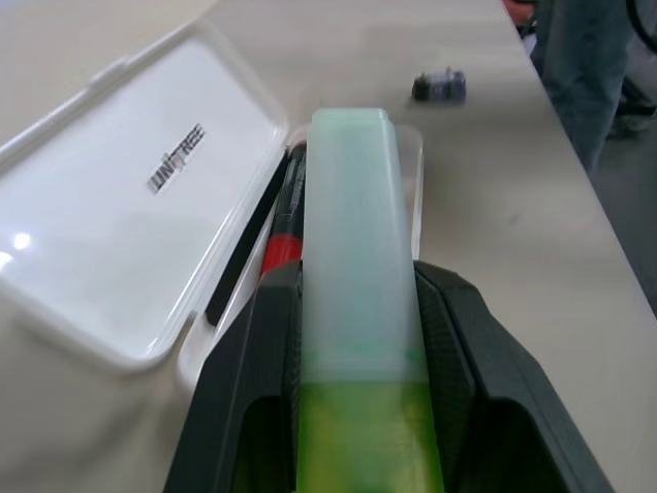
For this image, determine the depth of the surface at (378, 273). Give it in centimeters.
8.9 cm
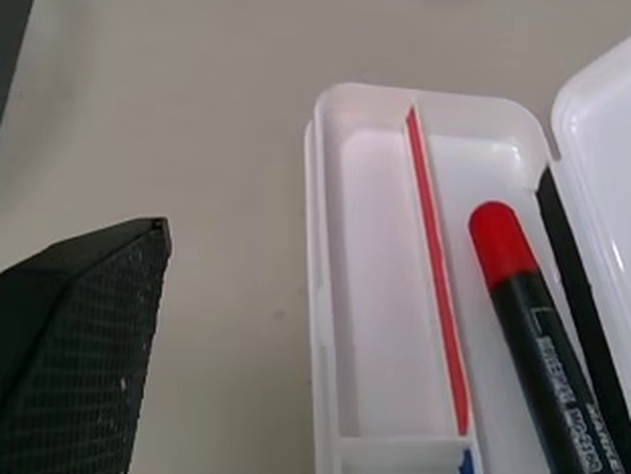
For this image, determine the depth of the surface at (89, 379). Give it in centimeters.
7.8 cm
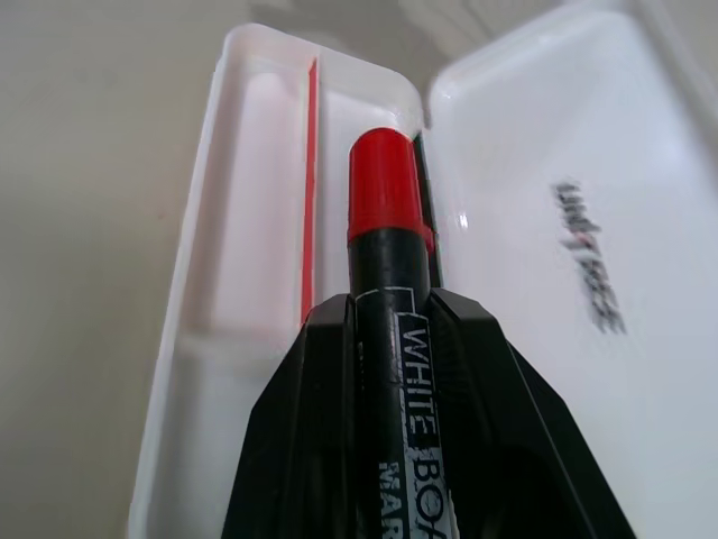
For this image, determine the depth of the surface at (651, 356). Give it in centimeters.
12.3 cm
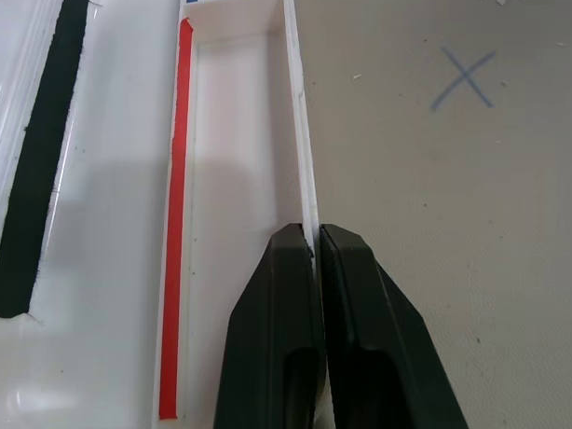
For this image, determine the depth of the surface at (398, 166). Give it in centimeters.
10.8 cm
